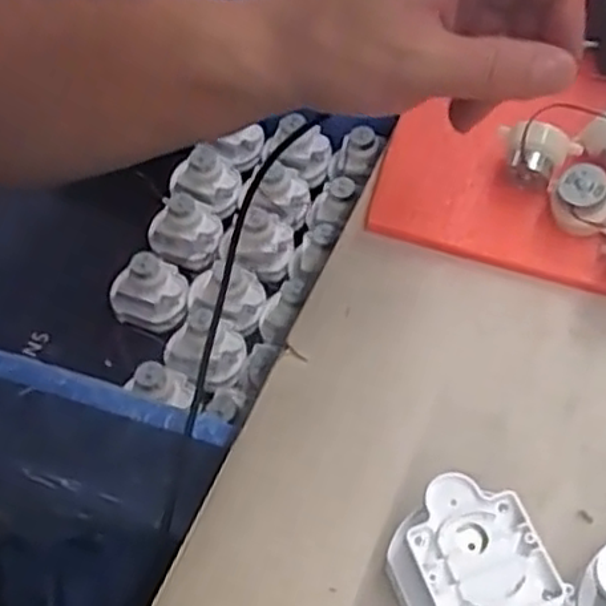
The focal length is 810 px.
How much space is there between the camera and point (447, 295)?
0.403 m

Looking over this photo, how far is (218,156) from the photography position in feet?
2.655

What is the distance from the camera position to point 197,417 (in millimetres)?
562

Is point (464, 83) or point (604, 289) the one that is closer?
point (464, 83)

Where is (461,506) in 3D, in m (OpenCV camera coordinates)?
(0.059, 0.075, 0.296)

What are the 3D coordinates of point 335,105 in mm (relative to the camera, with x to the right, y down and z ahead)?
(13, -80, 334)

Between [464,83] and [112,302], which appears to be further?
[112,302]

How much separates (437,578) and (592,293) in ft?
0.598

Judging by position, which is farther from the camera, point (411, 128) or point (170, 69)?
point (411, 128)

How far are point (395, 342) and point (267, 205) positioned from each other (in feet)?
1.329

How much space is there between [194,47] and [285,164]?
0.453 m

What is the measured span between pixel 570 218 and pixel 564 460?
0.122 m

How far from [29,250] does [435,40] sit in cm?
58.4

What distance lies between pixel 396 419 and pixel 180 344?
36.1 cm

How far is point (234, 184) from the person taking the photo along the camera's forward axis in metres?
0.809

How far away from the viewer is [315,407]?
37.5 cm

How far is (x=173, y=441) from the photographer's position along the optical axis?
0.557 m

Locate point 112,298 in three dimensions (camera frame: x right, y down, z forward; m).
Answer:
(-0.173, -0.004, 0.747)

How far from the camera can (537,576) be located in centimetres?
28.0

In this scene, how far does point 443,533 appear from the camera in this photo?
29.1 cm

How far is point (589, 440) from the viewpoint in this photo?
35.1 cm

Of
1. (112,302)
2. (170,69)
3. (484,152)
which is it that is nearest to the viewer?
(170,69)

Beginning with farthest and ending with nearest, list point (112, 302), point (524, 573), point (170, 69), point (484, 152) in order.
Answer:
point (112, 302), point (484, 152), point (170, 69), point (524, 573)
